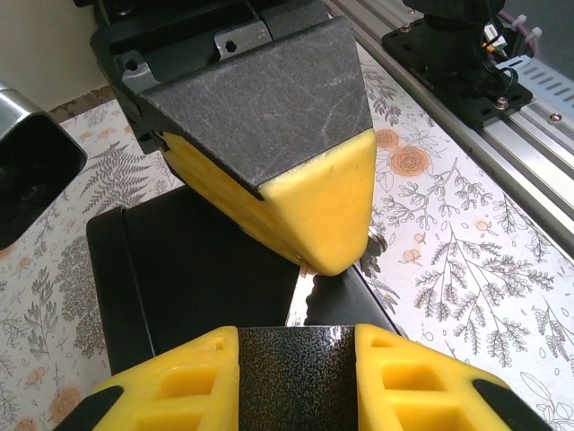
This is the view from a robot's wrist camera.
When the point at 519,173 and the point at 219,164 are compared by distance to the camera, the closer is the point at 219,164.
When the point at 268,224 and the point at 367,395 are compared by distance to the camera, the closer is the point at 367,395.
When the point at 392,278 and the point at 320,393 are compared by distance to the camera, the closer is the point at 320,393.
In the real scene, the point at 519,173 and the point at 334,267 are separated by 308 millimetres, point to point.
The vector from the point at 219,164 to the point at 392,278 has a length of 250 millimetres.
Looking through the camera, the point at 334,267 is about 100 millimetres away.
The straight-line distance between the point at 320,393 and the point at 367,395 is 22 millimetres.
